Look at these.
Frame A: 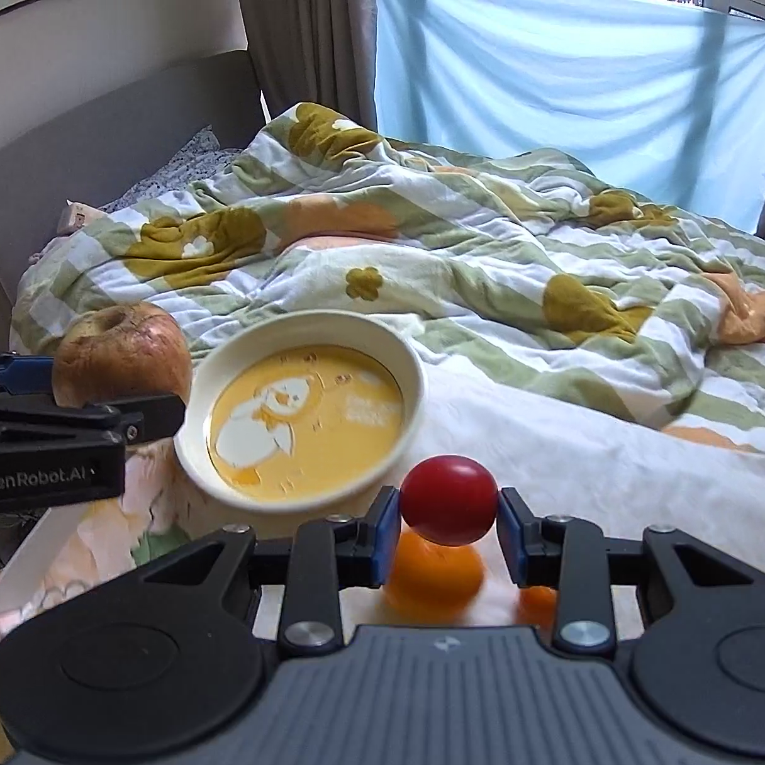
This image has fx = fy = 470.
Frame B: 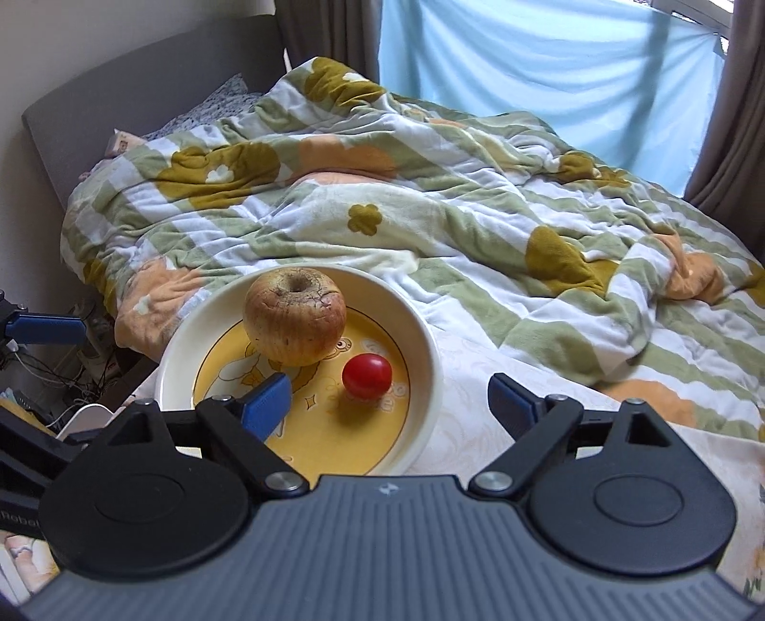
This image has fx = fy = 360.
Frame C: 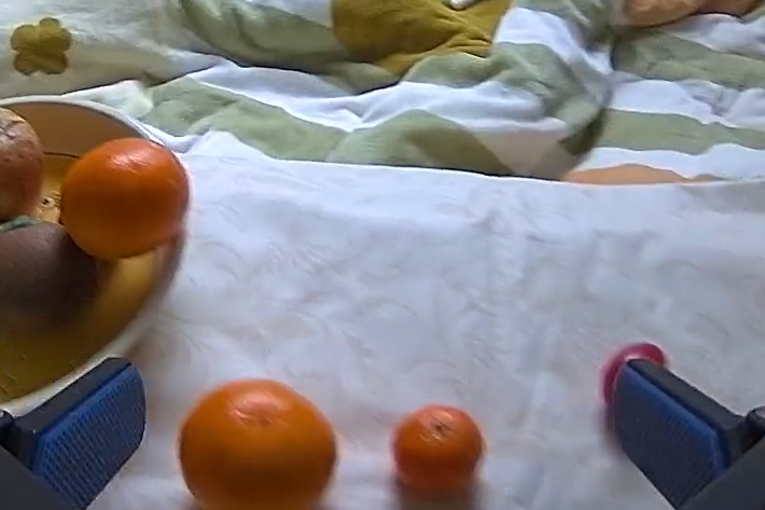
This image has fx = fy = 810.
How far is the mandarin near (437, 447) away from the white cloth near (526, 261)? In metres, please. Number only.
0.120
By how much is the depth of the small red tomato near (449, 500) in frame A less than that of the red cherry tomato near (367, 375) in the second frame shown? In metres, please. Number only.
0.096
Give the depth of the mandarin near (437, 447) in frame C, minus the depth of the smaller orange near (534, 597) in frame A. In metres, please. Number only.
0.048
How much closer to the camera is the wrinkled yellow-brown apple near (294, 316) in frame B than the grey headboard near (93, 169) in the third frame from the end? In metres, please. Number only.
0.658
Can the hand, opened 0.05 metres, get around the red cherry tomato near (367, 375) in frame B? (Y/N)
Y
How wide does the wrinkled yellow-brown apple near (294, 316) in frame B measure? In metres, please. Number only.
0.069
